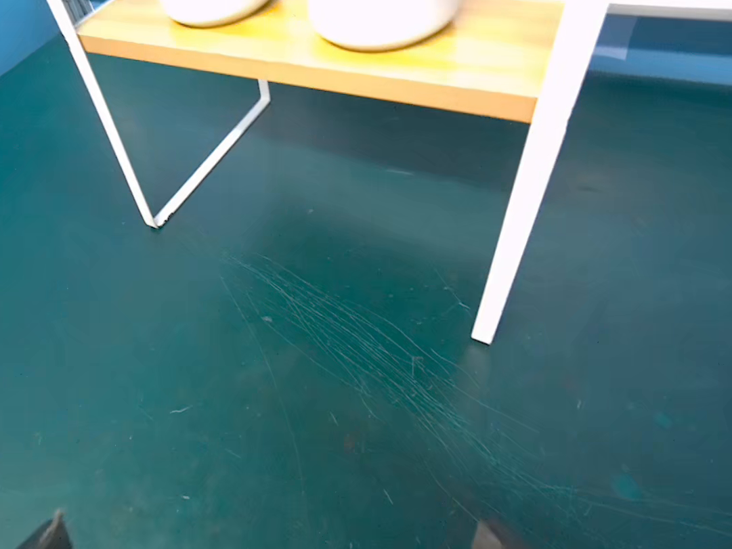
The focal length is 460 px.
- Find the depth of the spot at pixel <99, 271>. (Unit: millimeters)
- 362 millimeters
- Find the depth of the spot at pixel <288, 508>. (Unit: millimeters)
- 254 millimeters
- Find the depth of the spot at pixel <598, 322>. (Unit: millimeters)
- 343 millimeters
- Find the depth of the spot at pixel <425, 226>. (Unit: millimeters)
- 398 millimeters
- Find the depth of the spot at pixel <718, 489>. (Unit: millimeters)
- 279 millimeters
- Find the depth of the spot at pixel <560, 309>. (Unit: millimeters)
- 349 millimeters
